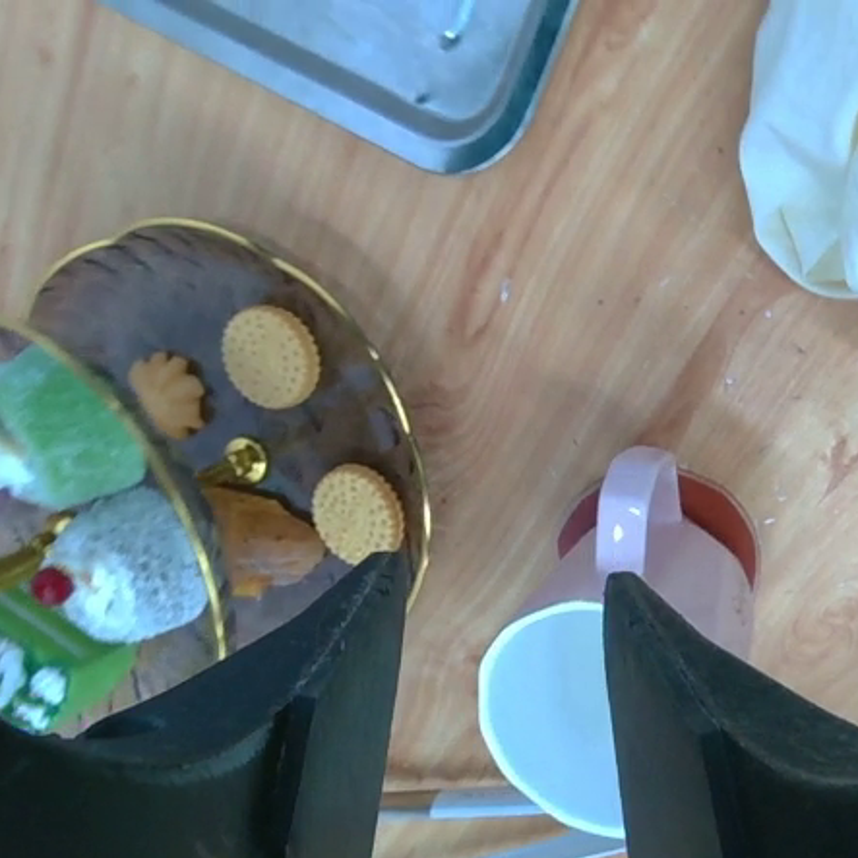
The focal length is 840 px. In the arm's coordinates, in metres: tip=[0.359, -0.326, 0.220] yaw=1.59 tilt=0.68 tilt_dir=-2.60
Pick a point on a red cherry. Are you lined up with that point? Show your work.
Red cherry: at (49, 585)
Going straight down, the gripper lands at: (705, 380)
Error right in the picture ≈ -0.184 m
Error up in the picture ≈ -0.057 m
Picture right, in the arm's axes = (cos(yaw), sin(yaw)) = (cos(1.59), sin(1.59)) = (-0.019, 1.000)
Picture up, in the arm's axes = (-sin(yaw), cos(yaw)) = (-1.000, -0.019)
Move = error right × picture right + error up × picture up = -0.184 × (-0.019, 1.000) + (-0.057) × (-1.000, -0.019) = (0.060, -0.183) m
New position = tip + move = (0.359, -0.326) + (0.060, -0.183) = (0.419, -0.509) m
Length of the move = √(0.060² + (-0.183)²) = 0.193 m
Lined up (within 0.02 m)? 0.193 ≥ 0.02, so no
